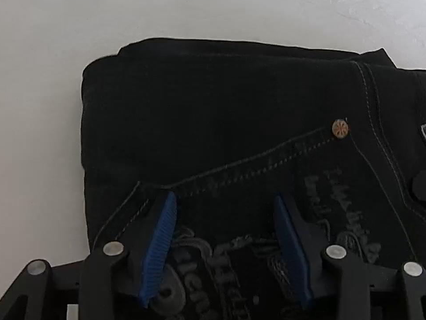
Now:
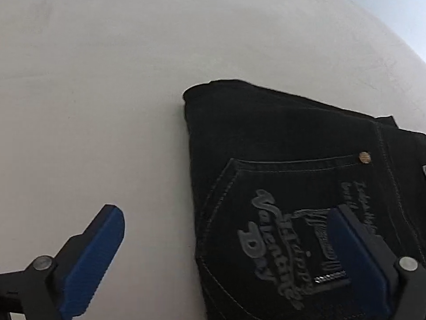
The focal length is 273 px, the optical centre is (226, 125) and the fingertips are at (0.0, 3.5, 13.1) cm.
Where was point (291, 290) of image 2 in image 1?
out of view
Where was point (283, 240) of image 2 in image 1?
[215, 284]
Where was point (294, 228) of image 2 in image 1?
[233, 264]
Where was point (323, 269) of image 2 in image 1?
[284, 319]
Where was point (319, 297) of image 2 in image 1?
out of view
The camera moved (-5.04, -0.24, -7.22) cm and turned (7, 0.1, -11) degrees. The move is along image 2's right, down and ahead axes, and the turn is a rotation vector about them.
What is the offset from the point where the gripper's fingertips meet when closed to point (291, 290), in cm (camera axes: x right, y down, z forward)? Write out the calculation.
In image 1: out of view, so can't triangulate
Estimated depth ≈ 12.8 cm
Right of the camera ≈ 3.6 cm
Down from the camera ≈ 9.1 cm
From the fingertips = (right, down, depth) − fingertips = (3.6, 9.1, 12.8) − (0.0, 3.5, 13.1) = (3.6, 5.6, -0.3) cm
Between the fingers? no
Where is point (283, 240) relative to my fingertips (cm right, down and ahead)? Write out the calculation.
In image 1: (215, 284)
Lens distortion: too large to triangulate
Estimated depth ≈ 14.8 cm
Right of the camera ≈ 3.4 cm
Down from the camera ≈ 6.8 cm
From the fingertips = (right, down, depth) − fingertips = (3.4, 6.8, 14.8) − (0.0, 3.5, 13.1) = (3.4, 3.3, 1.7) cm
Between the fingers? no
